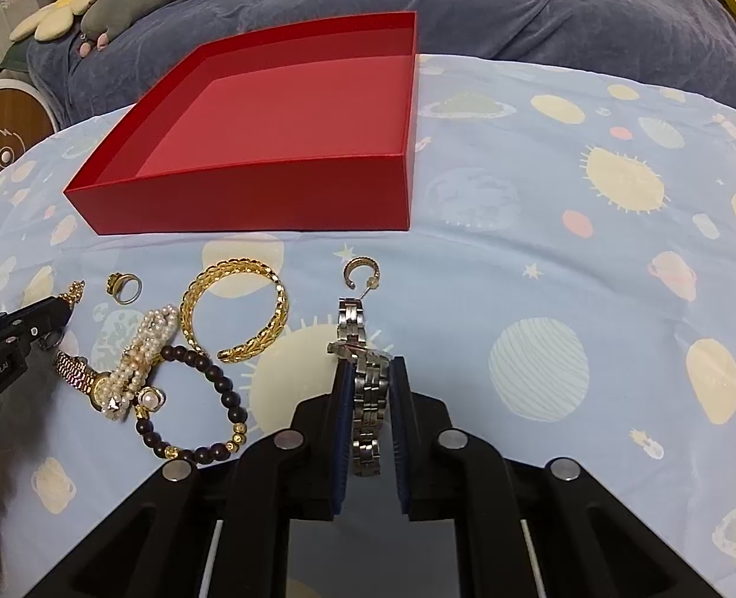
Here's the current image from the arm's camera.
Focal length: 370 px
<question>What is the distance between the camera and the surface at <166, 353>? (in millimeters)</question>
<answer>~165 millimeters</answer>
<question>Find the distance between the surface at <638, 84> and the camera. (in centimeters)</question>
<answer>~26.6 centimeters</answer>
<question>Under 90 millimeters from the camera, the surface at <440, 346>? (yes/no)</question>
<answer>no</answer>
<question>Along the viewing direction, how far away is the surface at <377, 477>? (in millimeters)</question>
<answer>~130 millimeters</answer>
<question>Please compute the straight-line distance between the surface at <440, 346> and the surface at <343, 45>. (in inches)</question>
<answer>~12.4 inches</answer>
